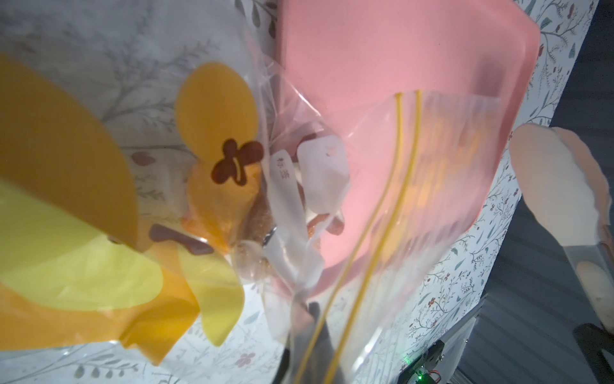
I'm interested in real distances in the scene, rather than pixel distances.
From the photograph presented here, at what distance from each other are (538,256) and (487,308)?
17.8 cm

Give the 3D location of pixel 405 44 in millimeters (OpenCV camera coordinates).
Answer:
(65, -92, 143)

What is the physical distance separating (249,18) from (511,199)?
505 millimetres

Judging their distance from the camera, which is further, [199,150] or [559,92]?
[559,92]

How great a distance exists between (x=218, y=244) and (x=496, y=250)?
0.566m

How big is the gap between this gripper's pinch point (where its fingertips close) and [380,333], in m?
0.241

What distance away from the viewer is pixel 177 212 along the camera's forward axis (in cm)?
10.4

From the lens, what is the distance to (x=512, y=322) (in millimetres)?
509

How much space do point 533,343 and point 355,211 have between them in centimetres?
64.2

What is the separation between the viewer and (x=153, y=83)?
3.36 inches

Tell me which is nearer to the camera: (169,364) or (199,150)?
(199,150)

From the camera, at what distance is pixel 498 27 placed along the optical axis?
193 millimetres

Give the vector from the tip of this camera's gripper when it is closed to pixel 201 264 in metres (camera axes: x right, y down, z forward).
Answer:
(-0.053, -0.016, 0.012)

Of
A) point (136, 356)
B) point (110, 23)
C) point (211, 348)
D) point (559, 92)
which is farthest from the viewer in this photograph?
point (559, 92)

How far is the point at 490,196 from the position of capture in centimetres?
32.7

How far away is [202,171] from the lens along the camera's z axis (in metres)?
0.100

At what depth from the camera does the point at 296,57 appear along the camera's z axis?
0.109m

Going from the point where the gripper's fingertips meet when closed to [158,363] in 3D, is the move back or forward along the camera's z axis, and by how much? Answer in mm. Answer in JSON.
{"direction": "forward", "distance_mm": 28}

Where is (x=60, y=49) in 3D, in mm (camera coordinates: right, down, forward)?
(-81, -44, 71)

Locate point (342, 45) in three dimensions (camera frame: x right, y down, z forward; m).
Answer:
(0.020, -0.076, 0.120)

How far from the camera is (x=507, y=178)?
1.131ft

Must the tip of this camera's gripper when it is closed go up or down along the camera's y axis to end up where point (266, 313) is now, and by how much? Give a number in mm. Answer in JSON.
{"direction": "down", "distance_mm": 32}

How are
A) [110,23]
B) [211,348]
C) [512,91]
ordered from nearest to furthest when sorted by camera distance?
[110,23], [211,348], [512,91]

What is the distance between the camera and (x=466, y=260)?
1.213 ft

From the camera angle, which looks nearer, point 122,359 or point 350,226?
point 122,359

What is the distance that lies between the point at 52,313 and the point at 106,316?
0.018m

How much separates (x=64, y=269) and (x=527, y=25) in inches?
14.80
